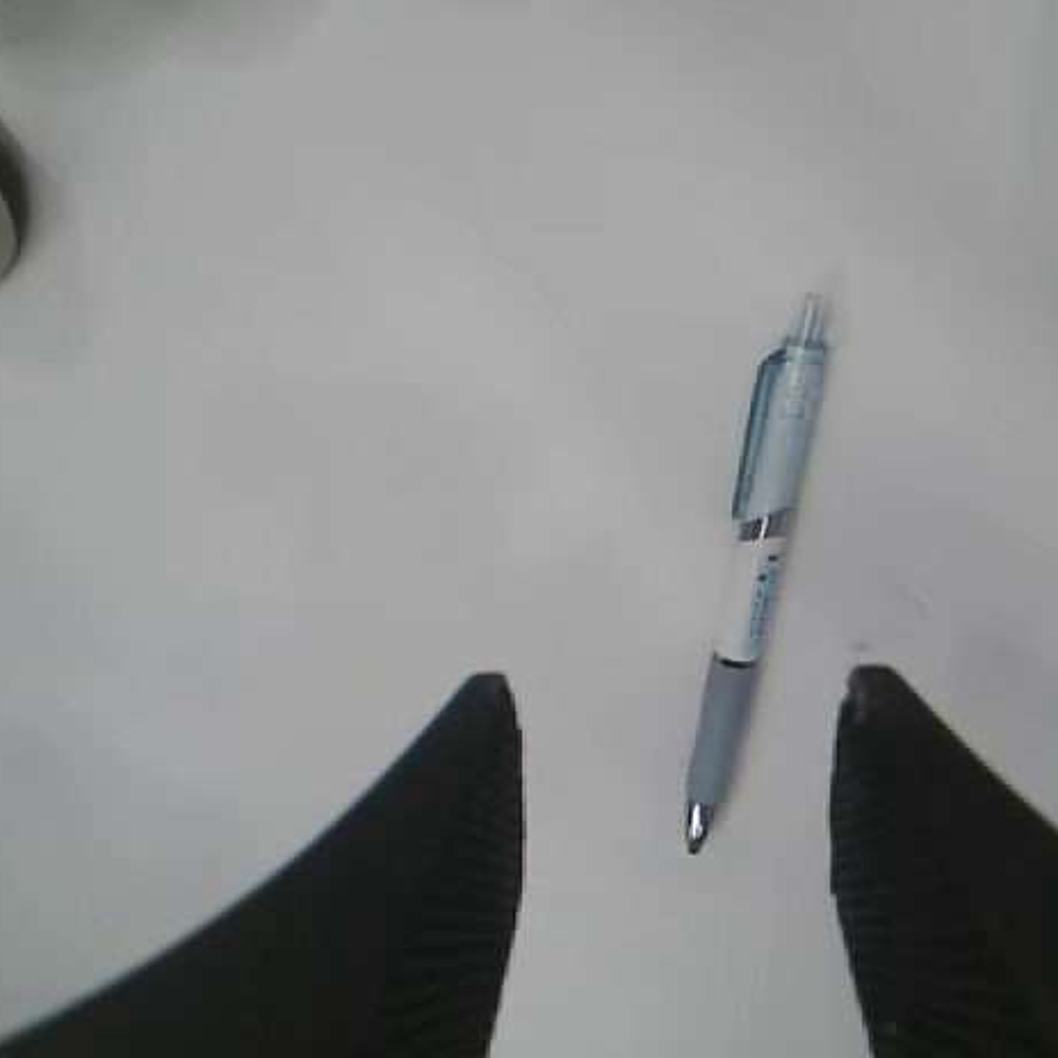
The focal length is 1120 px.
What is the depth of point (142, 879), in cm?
36.0
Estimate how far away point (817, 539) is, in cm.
29.0
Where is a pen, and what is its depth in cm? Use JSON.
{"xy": [792, 375], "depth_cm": 28.1}
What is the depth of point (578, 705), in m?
0.313
